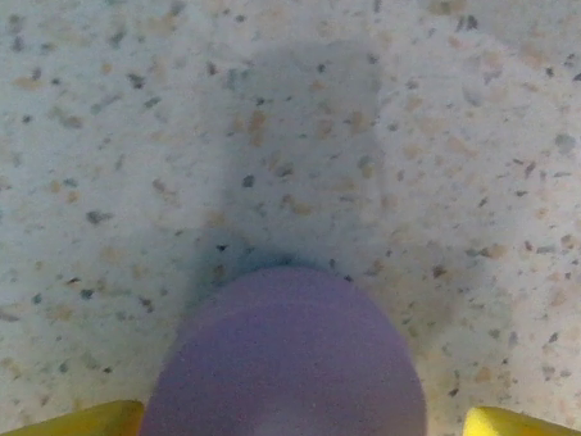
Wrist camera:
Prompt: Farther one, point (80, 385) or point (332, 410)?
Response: point (80, 385)

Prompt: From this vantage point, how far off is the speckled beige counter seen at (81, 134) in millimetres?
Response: approx. 84 mm

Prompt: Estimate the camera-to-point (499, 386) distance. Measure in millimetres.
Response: approx. 93 mm

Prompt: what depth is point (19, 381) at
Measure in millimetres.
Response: approx. 92 mm

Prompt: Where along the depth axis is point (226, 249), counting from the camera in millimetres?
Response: approx. 88 mm

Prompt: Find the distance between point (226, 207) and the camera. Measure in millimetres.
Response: approx. 86 mm

